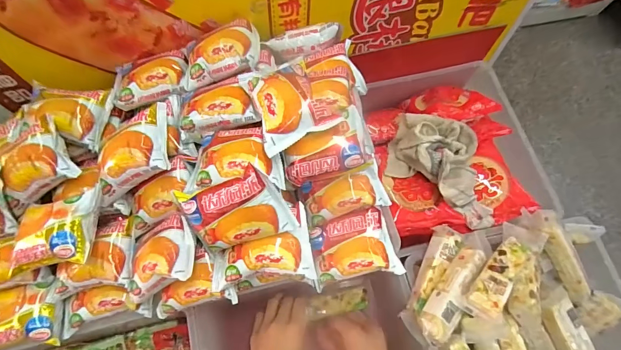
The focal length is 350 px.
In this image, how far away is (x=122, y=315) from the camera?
1.268 feet

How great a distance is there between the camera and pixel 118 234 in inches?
14.48

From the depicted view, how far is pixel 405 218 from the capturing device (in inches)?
20.36

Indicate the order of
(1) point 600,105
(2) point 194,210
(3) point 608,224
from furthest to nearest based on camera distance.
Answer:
1. (1) point 600,105
2. (3) point 608,224
3. (2) point 194,210

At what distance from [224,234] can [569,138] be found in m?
1.68

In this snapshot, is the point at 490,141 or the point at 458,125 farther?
the point at 490,141

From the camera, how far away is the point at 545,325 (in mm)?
500

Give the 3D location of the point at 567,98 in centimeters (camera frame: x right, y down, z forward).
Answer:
(106.4, -31.8, 149.8)

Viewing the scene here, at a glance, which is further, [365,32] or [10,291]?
[365,32]

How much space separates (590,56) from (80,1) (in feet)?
6.57

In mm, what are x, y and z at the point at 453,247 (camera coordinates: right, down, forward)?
(198, 101, 496)

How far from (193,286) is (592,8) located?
76.35 inches

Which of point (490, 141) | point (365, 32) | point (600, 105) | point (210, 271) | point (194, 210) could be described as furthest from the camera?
point (600, 105)

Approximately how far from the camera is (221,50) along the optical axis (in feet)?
1.27

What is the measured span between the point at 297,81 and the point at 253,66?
76mm

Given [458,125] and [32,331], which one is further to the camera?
[458,125]

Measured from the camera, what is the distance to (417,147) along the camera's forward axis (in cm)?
53.4

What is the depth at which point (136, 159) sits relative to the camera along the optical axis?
0.33 m

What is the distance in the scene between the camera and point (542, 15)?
4.889 ft

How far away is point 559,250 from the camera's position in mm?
504

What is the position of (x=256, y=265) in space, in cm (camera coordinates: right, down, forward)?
(-5.4, 9.0, 34.7)

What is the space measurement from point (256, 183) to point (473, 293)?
30.1 cm

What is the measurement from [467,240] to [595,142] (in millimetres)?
1365
